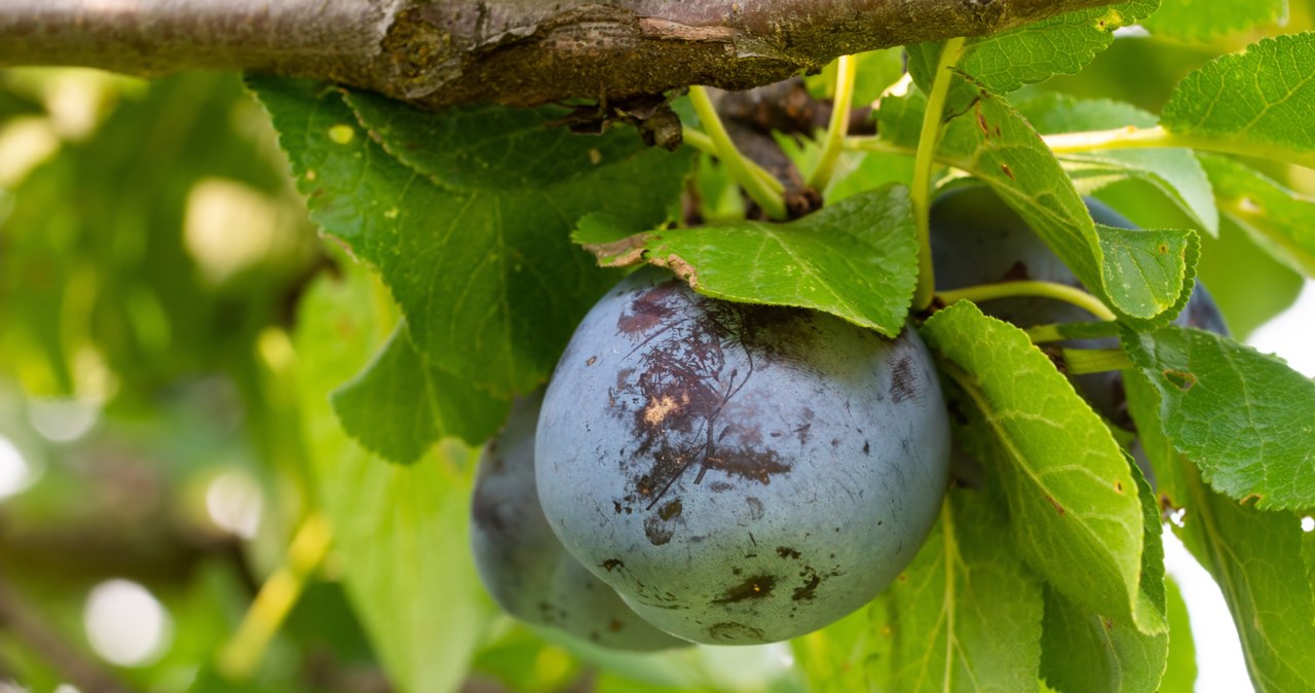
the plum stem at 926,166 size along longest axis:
3.2cm
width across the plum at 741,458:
4.4cm
